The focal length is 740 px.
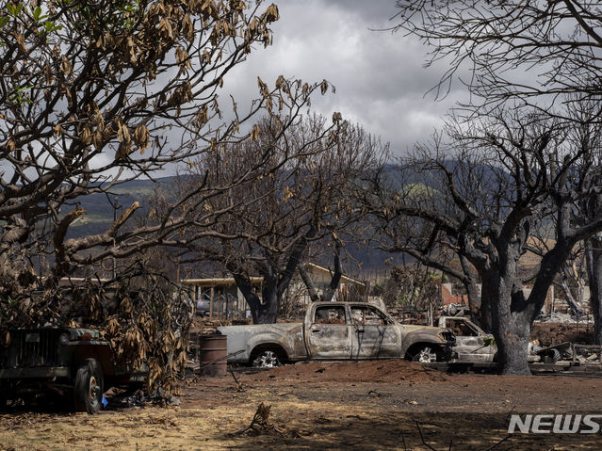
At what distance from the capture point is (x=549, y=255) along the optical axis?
17461 millimetres

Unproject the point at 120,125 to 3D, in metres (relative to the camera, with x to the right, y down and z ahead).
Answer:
(-1.84, -1.01, 7.52)

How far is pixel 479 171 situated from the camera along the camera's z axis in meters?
28.1

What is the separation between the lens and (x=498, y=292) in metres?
17.6

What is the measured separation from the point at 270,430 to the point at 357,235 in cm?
1416

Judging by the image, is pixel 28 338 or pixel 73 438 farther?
pixel 28 338

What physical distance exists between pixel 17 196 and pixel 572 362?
597 inches

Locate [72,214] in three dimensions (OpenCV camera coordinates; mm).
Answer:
(-3334, -165, 10784)

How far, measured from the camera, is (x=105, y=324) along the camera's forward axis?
38.3 ft

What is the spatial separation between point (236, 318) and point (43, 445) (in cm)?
3560

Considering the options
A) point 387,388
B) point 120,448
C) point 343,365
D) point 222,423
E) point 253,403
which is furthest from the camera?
point 343,365

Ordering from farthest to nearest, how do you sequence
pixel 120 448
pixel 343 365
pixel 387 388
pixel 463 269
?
1. pixel 463 269
2. pixel 343 365
3. pixel 387 388
4. pixel 120 448

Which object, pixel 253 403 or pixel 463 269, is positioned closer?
pixel 253 403

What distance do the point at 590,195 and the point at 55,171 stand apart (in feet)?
46.2

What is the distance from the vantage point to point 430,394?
13823 millimetres

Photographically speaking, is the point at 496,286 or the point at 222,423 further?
the point at 496,286

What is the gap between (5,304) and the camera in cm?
1152

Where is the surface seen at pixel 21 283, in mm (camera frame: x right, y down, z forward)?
(-4519, 943, 11970)

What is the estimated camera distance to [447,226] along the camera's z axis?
1829 cm

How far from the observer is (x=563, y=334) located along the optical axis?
1191 inches

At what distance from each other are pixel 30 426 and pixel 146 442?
212 centimetres

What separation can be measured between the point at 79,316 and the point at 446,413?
239 inches

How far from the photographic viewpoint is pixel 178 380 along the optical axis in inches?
606
